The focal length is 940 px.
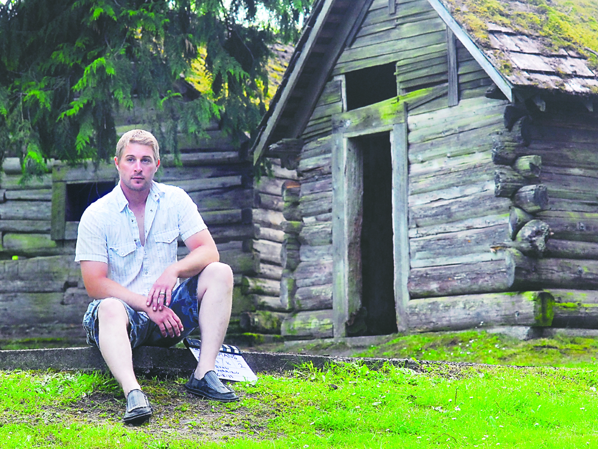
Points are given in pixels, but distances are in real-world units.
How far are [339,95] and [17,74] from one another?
4.72m

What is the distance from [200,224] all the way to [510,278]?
512cm

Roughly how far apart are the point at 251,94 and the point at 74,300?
14.8ft

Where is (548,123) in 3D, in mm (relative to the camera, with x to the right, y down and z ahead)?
(2822, -1140, 10628)

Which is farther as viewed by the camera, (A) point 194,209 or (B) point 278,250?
(B) point 278,250

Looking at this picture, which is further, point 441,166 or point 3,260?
point 3,260

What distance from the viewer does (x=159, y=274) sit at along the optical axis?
19.0 ft

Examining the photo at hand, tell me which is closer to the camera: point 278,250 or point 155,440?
point 155,440

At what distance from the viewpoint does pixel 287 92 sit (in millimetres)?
12929

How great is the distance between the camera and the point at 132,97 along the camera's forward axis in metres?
13.7

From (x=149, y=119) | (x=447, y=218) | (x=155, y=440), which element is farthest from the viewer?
(x=149, y=119)

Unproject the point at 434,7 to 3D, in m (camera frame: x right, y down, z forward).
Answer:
(1.61, -2.58, 11.15)

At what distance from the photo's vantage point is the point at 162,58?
13.6 m

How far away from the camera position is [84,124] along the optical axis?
12490mm

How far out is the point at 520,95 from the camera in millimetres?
9904

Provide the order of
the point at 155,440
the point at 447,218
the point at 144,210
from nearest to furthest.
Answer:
1. the point at 155,440
2. the point at 144,210
3. the point at 447,218

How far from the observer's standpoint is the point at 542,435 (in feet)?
17.2

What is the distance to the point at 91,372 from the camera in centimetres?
609

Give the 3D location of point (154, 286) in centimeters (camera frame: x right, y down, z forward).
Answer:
(-85, 36, 549)

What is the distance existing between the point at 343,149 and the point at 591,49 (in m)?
3.38

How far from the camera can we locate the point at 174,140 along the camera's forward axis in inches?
530

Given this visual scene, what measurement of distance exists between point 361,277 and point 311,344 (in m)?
1.11

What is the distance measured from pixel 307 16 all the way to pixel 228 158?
2.55 m
